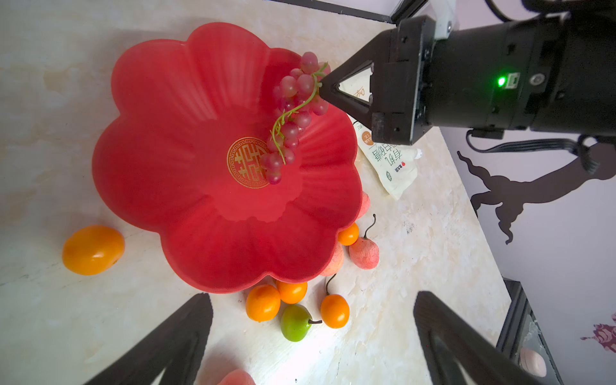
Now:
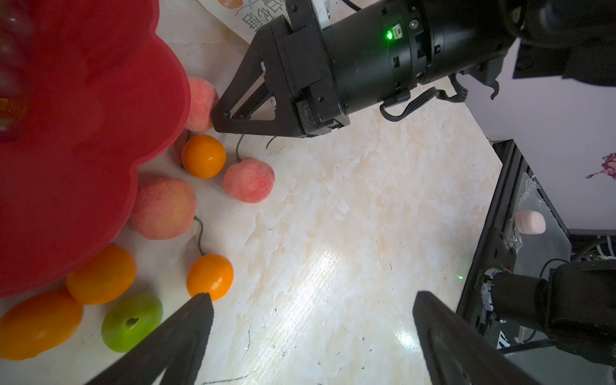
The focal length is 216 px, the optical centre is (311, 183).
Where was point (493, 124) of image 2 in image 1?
[505, 264]
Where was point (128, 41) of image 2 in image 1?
[335, 159]
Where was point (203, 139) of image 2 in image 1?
[351, 221]
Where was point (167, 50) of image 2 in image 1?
[358, 174]
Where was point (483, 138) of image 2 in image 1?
[498, 273]
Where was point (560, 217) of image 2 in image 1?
[558, 371]
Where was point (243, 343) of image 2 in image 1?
[334, 370]
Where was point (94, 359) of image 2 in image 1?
[265, 339]
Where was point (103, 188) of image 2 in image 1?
[317, 237]
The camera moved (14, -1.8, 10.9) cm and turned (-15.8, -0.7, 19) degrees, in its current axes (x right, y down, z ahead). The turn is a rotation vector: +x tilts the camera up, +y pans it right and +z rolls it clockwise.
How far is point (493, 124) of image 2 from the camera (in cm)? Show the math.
In image 1: (505, 264)
Lens distortion: small
Without the rotation = (505, 264) rotated by (15.8, 0.7, -19) degrees = (511, 137)
Shift in x = 511 - 493 = 18 px
Pixels from centre = 511 - 311 = 200 px
Depth = (focal length · move right - pixels from centre · move ahead) / shift = (216 · 14 - 200 · 10.9) / 18 = (3024 - 2180) / 18 = 844 / 18 = 46.9 cm
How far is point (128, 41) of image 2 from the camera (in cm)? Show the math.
In image 1: (335, 159)
Lens distortion: small, but non-square pixels can throw off triangulation
Estimated depth ≈ 15.2 cm
